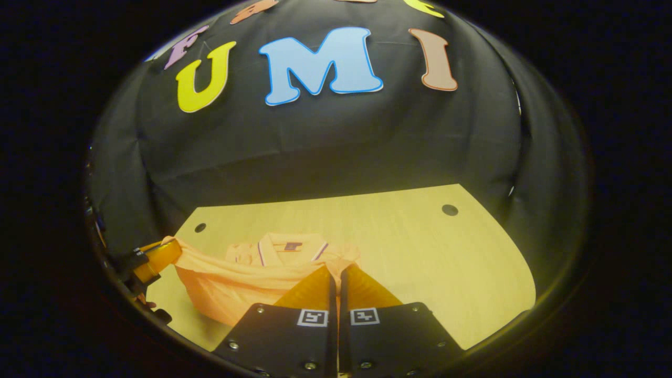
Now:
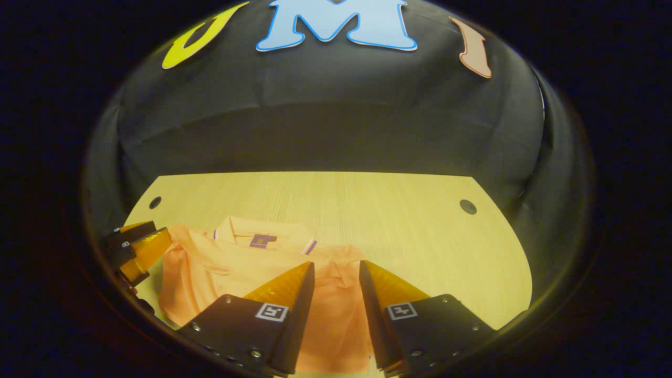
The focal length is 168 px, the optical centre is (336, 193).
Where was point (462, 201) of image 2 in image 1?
[444, 206]
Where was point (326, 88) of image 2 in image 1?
[323, 136]
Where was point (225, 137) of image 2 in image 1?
[255, 176]
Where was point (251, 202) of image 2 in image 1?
[282, 223]
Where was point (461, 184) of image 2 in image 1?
[443, 192]
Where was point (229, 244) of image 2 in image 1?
[269, 250]
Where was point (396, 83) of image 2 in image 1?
[374, 122]
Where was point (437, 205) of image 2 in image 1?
[421, 212]
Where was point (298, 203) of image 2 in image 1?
[316, 221]
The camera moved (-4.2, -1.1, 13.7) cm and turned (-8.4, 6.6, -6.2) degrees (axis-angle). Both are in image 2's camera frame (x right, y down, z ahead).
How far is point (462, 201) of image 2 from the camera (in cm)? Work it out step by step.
Same point in image 1: (444, 206)
Lens distortion: too large to triangulate
Estimated depth ≈ 33.9 cm
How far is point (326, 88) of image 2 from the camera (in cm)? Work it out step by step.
Same point in image 1: (323, 136)
Lens distortion: too large to triangulate
Estimated depth ≈ 28.1 cm
